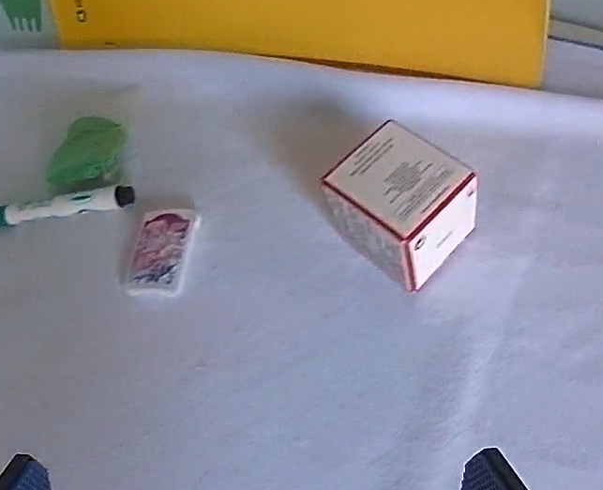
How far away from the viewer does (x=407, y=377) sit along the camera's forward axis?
8.27 inches

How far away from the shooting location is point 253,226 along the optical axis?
0.863 feet

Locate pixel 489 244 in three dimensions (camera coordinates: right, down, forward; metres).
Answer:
(0.078, -0.001, 0.231)

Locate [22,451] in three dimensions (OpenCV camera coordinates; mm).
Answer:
(-127, 92, 229)

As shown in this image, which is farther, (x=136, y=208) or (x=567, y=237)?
(x=136, y=208)

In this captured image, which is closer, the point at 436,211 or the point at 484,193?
the point at 436,211

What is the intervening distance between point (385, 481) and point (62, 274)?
0.189m

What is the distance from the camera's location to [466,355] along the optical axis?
209 millimetres

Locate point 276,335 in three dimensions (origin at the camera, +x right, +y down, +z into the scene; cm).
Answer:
(-1.0, 3.7, 23.1)

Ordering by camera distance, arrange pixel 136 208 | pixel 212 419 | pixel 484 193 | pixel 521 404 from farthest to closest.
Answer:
1. pixel 136 208
2. pixel 484 193
3. pixel 212 419
4. pixel 521 404

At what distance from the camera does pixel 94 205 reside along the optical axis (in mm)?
287

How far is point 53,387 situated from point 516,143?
0.243 metres

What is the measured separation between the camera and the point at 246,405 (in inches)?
8.59

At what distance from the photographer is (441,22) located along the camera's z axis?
268 millimetres

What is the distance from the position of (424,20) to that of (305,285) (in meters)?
0.147

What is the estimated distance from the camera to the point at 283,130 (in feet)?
0.951

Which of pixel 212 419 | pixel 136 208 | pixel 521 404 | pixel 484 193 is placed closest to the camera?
pixel 521 404

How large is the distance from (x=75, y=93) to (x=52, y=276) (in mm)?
144

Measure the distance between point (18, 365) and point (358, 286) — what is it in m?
0.169

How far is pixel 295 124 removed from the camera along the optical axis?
29.1 cm

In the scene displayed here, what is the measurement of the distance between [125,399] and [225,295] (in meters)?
0.063

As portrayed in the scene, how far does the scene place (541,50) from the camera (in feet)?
0.824

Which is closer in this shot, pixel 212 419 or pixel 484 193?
pixel 212 419
